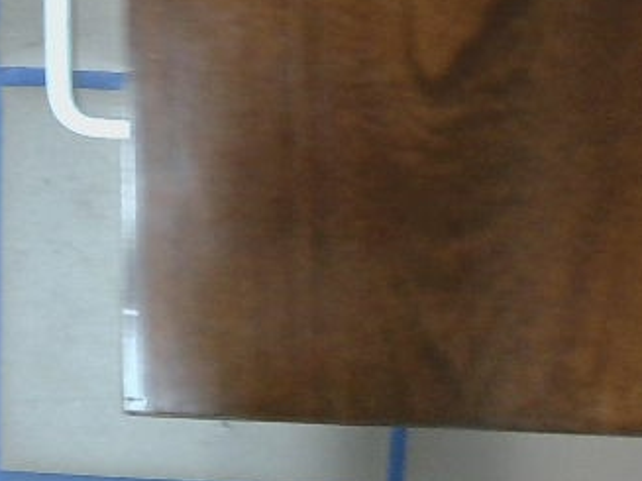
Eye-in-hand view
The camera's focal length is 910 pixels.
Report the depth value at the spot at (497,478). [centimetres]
Roughly 56.0 centimeters.

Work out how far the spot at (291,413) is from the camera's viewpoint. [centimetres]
Roughly 31.6 centimeters.

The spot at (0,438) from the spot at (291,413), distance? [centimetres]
Roughly 28.2 centimeters.

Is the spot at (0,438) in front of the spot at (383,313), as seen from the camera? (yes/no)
No.

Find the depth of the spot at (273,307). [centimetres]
Roughly 30.9 centimeters.

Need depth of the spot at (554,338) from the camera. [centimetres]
Roughly 32.0 centimeters.

